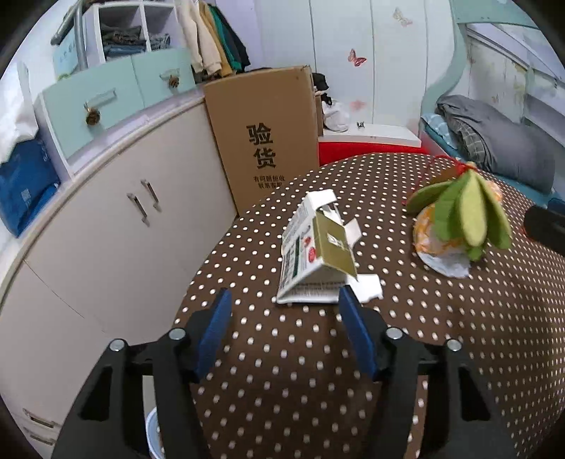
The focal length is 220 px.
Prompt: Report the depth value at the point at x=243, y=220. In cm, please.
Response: ~22.0 centimetres

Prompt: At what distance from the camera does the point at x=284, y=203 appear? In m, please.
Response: ~0.230 metres

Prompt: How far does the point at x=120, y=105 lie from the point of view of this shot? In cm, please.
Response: ~46.0 centimetres

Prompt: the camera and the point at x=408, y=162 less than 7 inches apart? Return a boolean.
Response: False

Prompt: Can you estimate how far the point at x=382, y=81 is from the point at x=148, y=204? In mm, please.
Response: ~1538 millimetres

